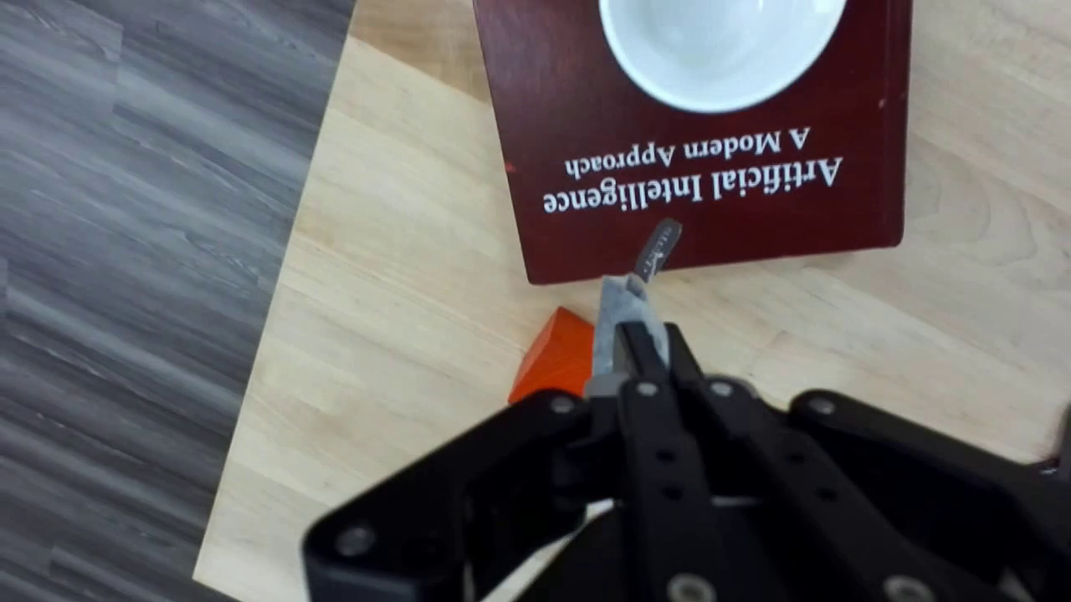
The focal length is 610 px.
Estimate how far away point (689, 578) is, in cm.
7.1
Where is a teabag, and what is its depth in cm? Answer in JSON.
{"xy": [617, 308], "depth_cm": 18.3}
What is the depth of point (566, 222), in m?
0.332
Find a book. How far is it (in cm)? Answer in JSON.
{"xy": [578, 247], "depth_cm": 33.7}
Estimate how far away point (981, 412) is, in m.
0.375
